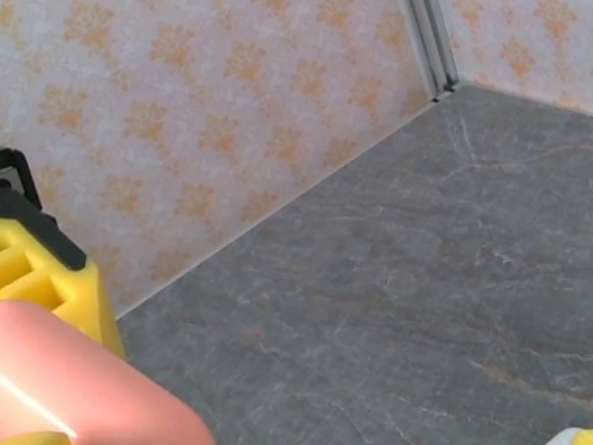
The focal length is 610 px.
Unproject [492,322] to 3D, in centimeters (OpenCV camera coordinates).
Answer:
(16.1, 8.2, 49.1)

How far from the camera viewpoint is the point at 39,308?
117mm

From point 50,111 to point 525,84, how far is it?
57.5 centimetres

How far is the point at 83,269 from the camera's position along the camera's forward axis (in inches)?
5.80

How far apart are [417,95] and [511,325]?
507mm

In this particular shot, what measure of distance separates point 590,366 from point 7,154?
0.40 meters

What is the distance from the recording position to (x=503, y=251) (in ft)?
1.81

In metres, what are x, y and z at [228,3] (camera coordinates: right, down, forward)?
(-0.082, -0.263, 0.736)

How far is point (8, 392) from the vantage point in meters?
0.10

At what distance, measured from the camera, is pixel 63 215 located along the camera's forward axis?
73.5 centimetres

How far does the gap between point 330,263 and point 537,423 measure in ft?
0.92

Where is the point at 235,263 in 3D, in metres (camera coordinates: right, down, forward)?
(-0.070, 0.048, 0.711)

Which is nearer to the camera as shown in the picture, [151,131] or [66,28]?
[66,28]

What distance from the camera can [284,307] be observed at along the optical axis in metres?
0.61

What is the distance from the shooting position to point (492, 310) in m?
0.50

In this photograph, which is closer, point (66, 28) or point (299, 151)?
point (66, 28)

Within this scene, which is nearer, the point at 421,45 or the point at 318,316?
the point at 318,316

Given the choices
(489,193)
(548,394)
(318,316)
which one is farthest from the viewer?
(489,193)

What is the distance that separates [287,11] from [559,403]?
0.57 meters

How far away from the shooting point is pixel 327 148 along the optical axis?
2.853 ft

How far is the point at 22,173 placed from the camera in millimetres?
196

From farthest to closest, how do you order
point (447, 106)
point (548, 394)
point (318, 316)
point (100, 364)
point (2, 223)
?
point (447, 106) → point (318, 316) → point (548, 394) → point (2, 223) → point (100, 364)

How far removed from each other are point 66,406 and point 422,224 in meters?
0.56
